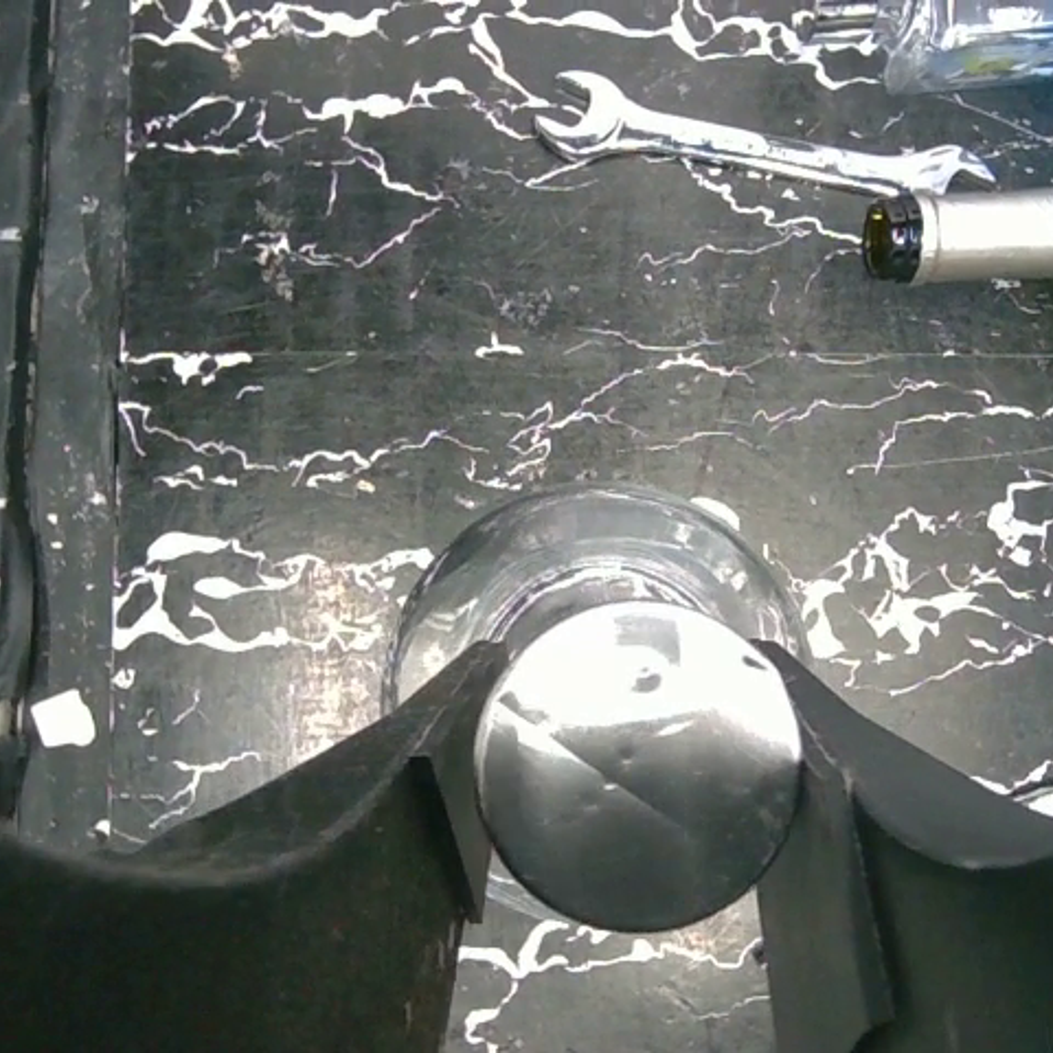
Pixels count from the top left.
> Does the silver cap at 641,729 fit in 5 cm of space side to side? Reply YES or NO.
YES
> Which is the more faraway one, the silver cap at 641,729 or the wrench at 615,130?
wrench
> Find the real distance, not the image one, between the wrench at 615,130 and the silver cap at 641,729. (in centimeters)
31
